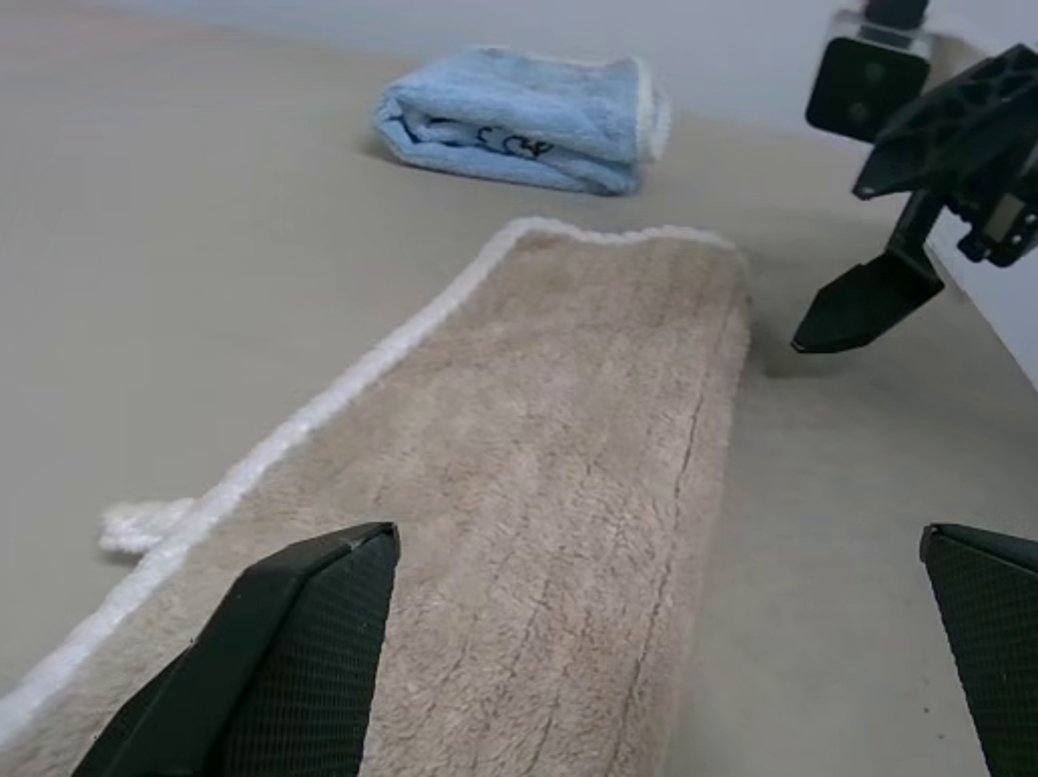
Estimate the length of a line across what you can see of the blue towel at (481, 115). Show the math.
Actual size ~ 16.0 cm
Endpoints: (378, 107), (667, 130)
Apparent size = sqrt((667 - 378)**2 + (130 - 107)**2) = 290 px
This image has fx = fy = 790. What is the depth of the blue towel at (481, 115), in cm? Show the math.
Depth = focal length * actual size / apparent size = 790 * 16.0 / 290 = 43.6 cm
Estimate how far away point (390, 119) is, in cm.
43.6
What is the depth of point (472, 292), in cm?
30.4
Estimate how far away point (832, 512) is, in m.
0.238
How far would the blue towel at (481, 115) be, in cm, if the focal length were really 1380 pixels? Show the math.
Depth = focal length * actual size / apparent size = 1380 * 16.0 / 290 = 76.1 cm
